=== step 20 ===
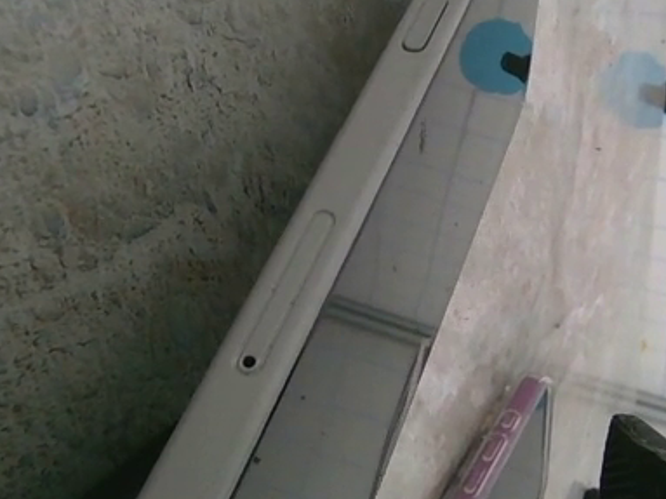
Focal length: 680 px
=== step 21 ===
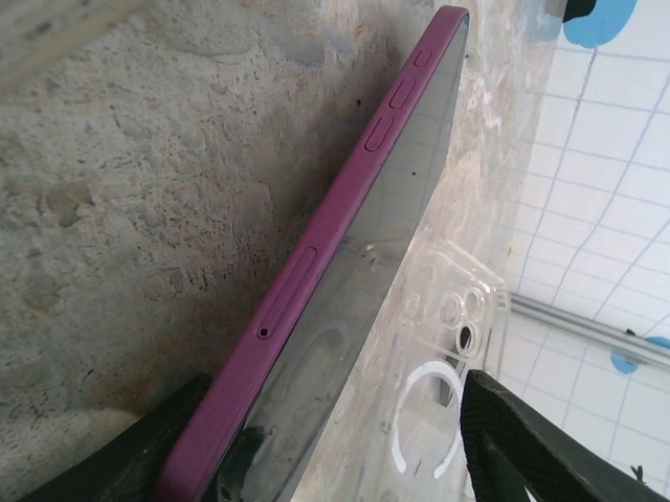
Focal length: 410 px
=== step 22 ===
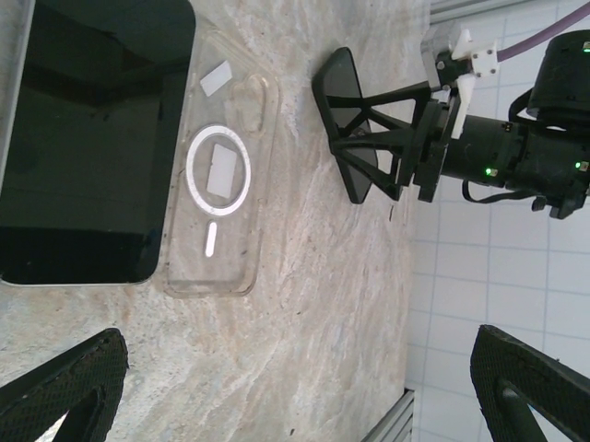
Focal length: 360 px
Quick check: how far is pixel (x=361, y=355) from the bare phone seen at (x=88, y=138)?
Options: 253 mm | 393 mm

393 mm

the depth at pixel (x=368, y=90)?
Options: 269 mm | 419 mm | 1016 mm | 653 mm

419 mm

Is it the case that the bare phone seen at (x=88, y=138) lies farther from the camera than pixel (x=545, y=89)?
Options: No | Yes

No

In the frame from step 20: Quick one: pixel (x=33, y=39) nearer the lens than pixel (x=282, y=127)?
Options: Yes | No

Yes

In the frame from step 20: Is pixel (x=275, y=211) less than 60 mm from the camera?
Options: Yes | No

No

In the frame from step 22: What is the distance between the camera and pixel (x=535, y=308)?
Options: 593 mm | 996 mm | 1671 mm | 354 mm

593 mm

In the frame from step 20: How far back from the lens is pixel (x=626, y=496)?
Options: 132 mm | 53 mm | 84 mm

84 mm

